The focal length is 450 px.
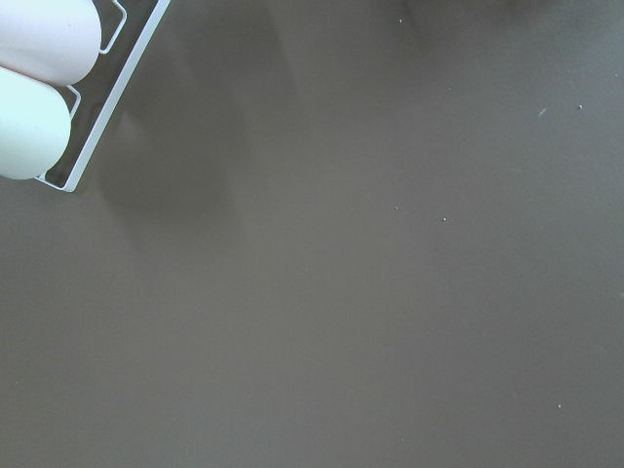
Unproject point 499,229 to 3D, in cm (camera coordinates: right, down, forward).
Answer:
(16.1, -0.6, 39.0)

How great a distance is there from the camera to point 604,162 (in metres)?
0.388

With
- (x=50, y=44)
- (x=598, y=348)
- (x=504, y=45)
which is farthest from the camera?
(x=504, y=45)

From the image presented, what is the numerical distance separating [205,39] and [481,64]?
0.829 ft

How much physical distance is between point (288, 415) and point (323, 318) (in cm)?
8.8

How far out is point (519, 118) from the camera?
0.397m

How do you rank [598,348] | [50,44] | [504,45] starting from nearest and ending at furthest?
[50,44], [598,348], [504,45]

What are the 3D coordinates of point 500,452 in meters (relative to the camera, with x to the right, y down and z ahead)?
(0.156, 0.179, 0.374)

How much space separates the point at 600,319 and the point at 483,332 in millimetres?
97

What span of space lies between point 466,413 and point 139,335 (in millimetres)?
290

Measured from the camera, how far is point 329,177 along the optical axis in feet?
1.325

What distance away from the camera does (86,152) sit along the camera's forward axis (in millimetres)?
417

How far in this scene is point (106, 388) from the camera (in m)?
0.401

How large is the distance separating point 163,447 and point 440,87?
39.9cm

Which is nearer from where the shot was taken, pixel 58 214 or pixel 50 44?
pixel 50 44

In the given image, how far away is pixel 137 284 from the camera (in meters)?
0.408

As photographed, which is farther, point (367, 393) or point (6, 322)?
point (6, 322)

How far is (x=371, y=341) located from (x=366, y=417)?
0.064 metres

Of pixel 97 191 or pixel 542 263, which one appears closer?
pixel 542 263

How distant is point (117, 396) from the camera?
0.400 m

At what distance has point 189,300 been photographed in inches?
15.87

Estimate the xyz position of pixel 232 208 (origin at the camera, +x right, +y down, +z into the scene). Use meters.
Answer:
(-0.072, -0.026, 0.408)

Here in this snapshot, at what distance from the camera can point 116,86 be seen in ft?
1.383
